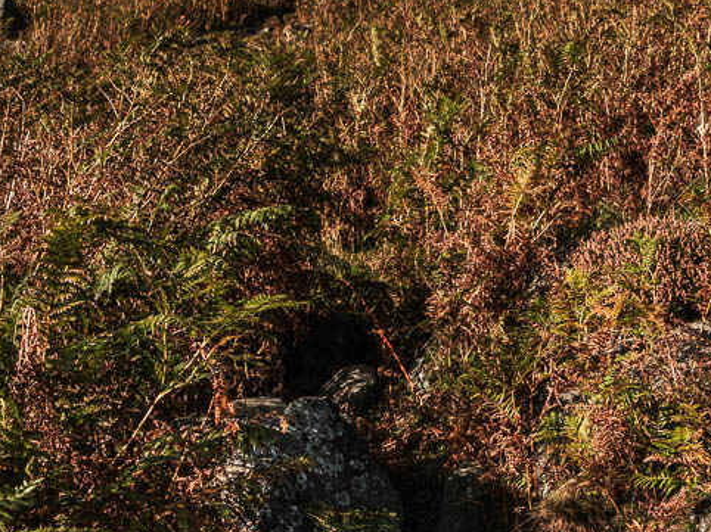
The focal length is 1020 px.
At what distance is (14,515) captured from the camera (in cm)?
225

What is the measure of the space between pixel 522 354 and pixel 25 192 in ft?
7.29

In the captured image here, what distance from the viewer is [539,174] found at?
4.85 metres

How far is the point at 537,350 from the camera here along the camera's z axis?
13.4 feet

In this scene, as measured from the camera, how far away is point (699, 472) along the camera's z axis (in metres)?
3.41

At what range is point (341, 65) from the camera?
26.5 feet

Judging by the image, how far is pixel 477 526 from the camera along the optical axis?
13.0ft

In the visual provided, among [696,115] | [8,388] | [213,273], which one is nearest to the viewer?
[8,388]

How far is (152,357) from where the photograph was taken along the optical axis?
289 centimetres

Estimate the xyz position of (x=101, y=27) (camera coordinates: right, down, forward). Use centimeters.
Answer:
(-261, -245, 1037)

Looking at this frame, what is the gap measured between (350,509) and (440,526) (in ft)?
1.39

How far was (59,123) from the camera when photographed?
506 cm

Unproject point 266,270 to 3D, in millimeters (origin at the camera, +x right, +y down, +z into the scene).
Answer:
(-426, 21, 4843)

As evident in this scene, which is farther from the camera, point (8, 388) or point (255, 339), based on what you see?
point (255, 339)

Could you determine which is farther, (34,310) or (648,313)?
(648,313)

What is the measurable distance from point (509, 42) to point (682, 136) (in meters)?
1.90

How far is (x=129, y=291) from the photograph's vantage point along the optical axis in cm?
313

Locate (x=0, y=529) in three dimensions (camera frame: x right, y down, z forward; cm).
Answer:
(-75, 56, 213)

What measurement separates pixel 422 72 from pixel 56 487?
526cm

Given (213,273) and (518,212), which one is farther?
(518,212)

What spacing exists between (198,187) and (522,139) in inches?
74.0

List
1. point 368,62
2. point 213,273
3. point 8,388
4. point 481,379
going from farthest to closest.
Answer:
point 368,62 > point 481,379 > point 213,273 > point 8,388

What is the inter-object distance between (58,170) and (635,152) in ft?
10.1
